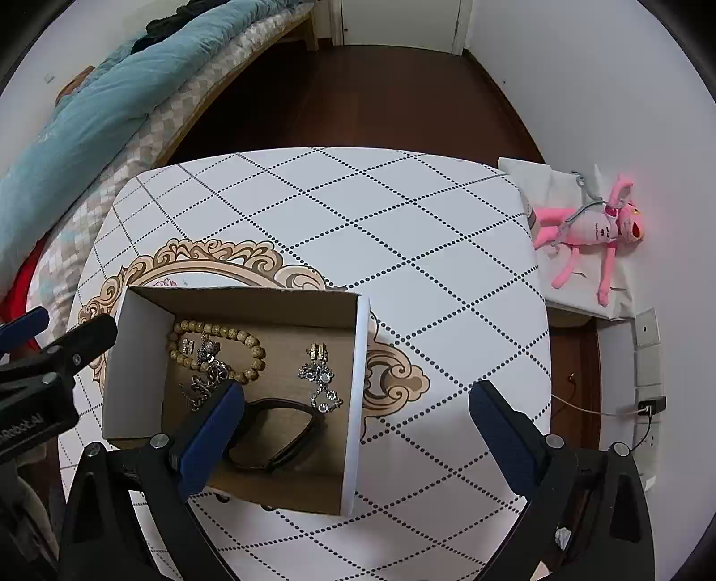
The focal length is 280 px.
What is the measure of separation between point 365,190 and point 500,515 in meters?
0.320

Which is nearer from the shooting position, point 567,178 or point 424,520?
point 424,520

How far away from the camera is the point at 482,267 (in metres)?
0.224

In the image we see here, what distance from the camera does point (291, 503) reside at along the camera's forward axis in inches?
4.49

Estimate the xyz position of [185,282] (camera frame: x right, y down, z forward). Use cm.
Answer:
(-16.2, -2.0, 22.6)

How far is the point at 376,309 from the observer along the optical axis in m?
0.214

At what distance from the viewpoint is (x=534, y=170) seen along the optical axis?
21.85 inches

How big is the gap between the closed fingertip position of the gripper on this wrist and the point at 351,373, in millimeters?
68

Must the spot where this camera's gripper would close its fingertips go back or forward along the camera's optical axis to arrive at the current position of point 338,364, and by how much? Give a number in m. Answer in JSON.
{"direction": "forward", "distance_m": 0.069}

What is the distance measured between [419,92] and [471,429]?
1.418m

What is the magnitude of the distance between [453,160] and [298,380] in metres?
0.276

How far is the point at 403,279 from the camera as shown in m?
0.221

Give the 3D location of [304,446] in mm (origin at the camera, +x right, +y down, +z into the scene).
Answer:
(-35, 98, 168)

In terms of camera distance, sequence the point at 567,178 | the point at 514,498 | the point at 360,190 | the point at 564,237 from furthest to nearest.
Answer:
the point at 567,178 → the point at 564,237 → the point at 360,190 → the point at 514,498

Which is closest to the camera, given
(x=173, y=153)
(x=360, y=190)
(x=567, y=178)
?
(x=360, y=190)

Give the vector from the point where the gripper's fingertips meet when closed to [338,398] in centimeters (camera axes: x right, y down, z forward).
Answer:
(-1.3, 3.1, 6.0)

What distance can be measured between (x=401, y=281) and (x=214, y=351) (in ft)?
0.534

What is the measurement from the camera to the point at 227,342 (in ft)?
0.670

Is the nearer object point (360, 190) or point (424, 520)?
point (424, 520)

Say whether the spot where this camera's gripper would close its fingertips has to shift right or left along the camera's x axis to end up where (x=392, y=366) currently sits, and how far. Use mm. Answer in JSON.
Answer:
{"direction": "right", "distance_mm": 26}

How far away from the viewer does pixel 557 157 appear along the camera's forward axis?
66.9 centimetres

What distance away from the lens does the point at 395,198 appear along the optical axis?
0.249 m

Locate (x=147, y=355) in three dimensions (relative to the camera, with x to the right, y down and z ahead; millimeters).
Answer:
(-168, 41, 172)

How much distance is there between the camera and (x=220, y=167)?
275 millimetres

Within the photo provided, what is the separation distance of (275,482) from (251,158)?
0.323 metres

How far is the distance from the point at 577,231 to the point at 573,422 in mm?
513

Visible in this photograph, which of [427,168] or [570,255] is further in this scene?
[570,255]
